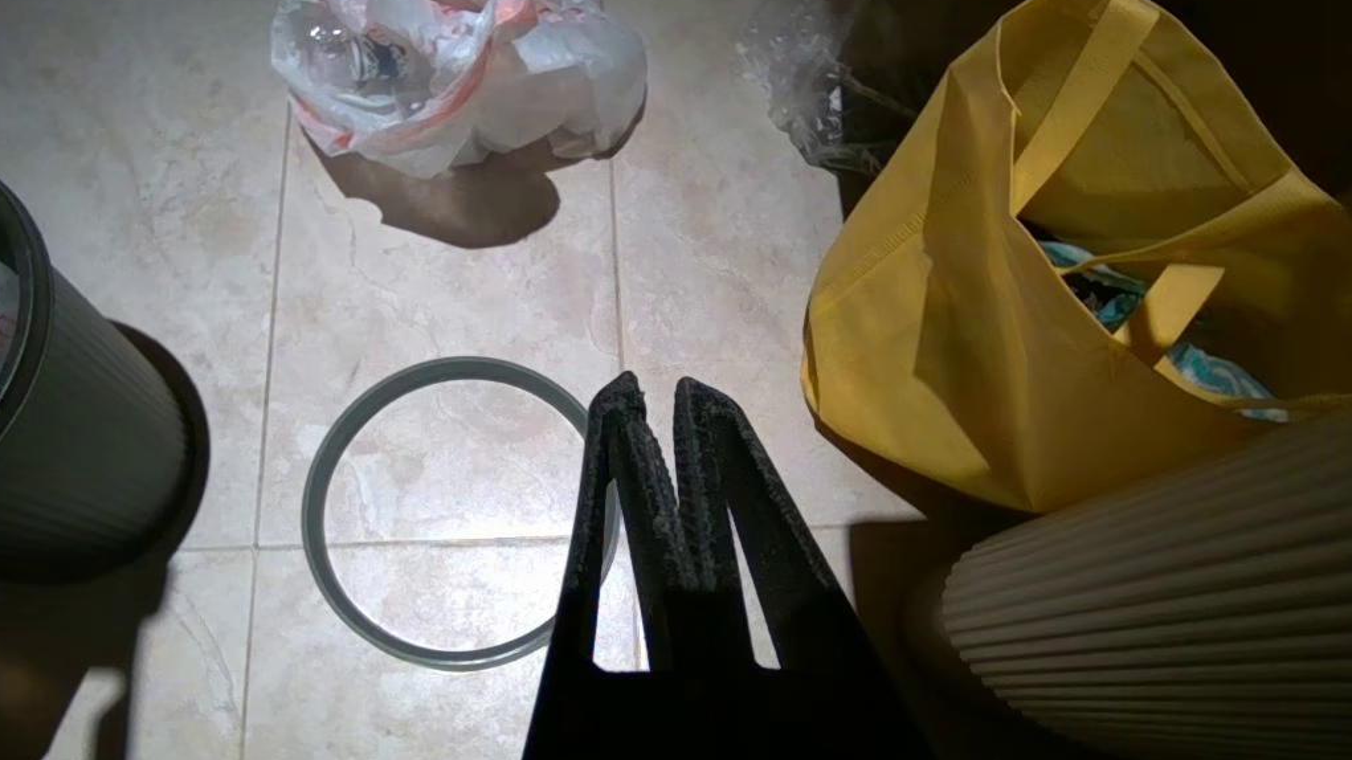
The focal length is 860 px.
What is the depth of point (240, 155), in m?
0.919
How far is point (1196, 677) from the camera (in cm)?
45.6
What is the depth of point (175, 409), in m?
0.765
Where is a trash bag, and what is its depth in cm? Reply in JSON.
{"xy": [444, 66], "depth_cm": 62.7}
